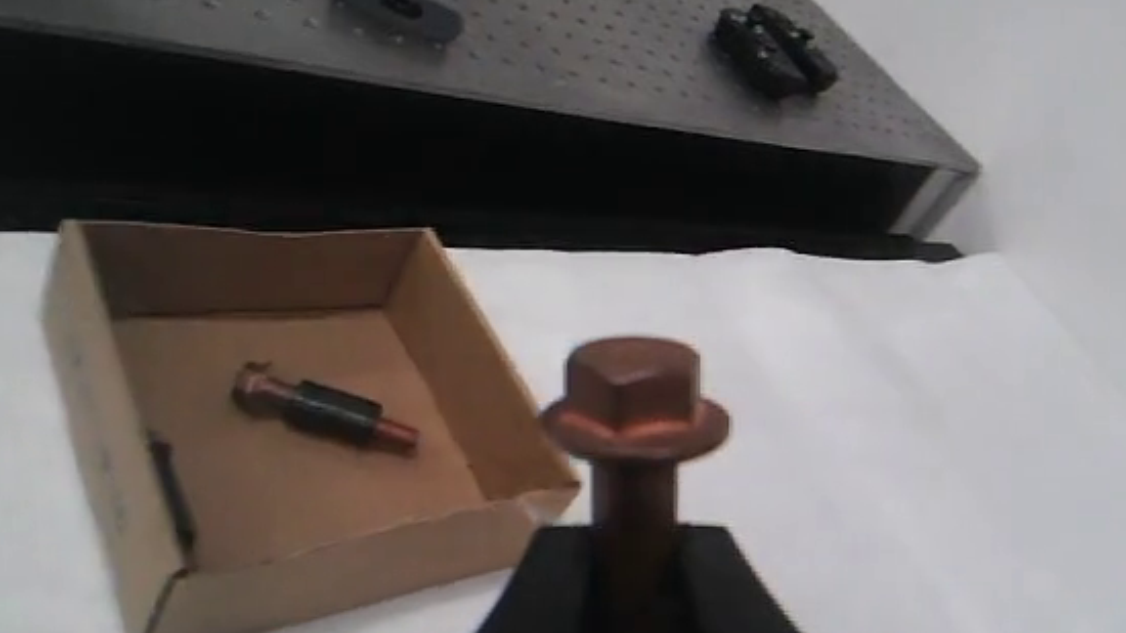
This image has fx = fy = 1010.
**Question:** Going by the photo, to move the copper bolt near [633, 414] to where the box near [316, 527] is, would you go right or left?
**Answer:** left

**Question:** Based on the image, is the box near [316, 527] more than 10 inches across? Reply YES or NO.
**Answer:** NO

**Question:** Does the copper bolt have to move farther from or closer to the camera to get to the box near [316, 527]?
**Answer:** farther

